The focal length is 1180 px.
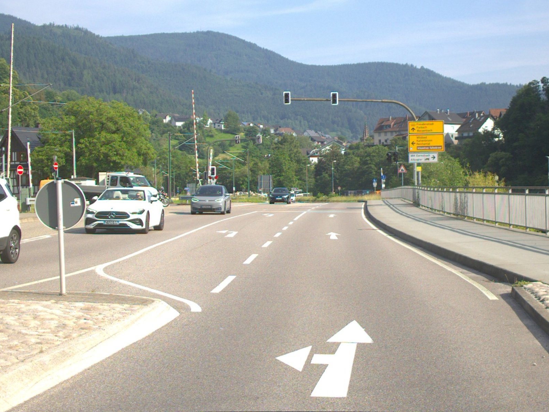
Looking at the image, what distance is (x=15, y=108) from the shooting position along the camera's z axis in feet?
226

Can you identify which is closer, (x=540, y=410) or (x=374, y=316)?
(x=540, y=410)

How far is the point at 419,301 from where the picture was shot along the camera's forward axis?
15314 mm

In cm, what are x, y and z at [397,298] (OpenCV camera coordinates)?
(166, 123, 1584)

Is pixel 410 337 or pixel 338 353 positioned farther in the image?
pixel 410 337

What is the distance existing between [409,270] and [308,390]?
1230 cm

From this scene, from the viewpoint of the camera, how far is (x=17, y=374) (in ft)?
27.1

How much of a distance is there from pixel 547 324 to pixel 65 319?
17.3ft

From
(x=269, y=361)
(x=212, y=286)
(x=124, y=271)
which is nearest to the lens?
(x=269, y=361)

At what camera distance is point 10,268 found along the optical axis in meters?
19.8

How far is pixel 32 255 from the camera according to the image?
2202 cm

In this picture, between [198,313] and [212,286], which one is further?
[212,286]

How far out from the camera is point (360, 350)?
10824 millimetres

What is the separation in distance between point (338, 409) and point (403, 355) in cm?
273

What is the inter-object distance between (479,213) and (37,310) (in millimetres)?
32022

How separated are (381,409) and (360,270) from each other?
12.6 meters

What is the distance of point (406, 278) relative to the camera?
19.1 metres

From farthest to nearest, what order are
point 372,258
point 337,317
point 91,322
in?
1. point 372,258
2. point 337,317
3. point 91,322

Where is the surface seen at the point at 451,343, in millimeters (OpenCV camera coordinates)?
(1722, 1324, 11416)

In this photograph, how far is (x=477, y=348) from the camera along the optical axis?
36.2ft

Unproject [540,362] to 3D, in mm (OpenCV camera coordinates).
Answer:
(2335, 1359, 10306)

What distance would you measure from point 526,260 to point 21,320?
11851 mm

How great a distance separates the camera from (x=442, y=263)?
904 inches
